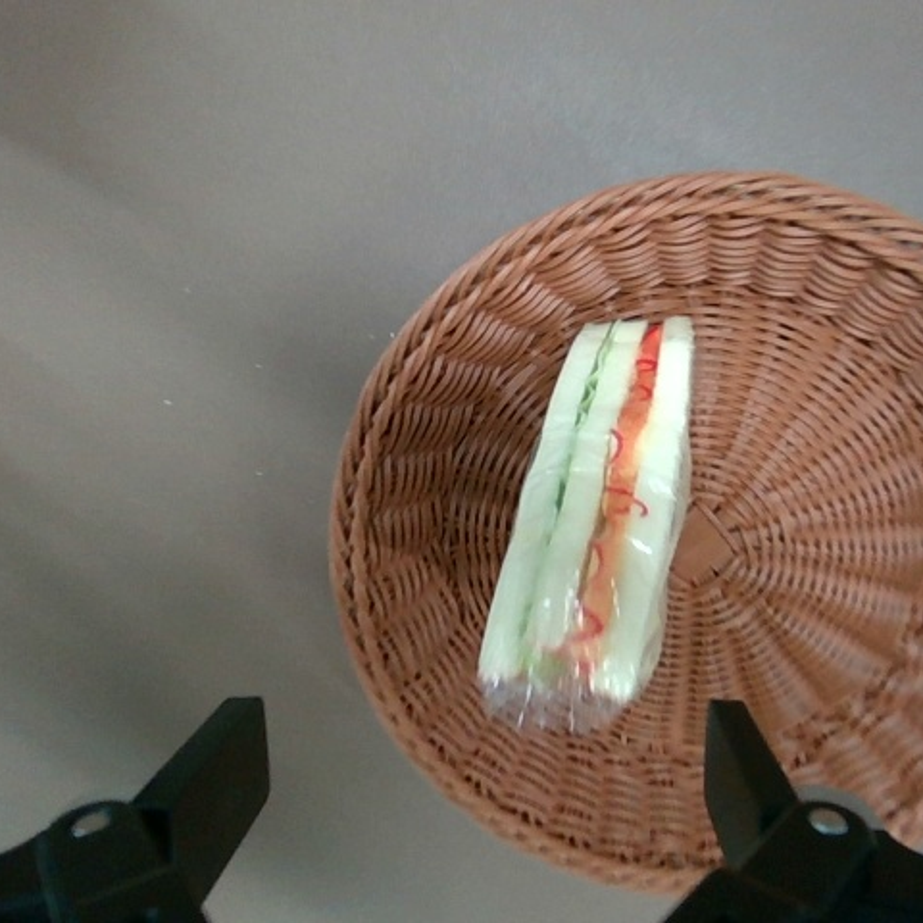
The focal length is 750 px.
Mirror this picture across its vertical midline: is the basket at (887, 500) now left or right of centre?
Answer: Left.
If someone looks at this photo as it is, which side, left or right, should they search for the basket at (887, 500)?
Answer: Right.
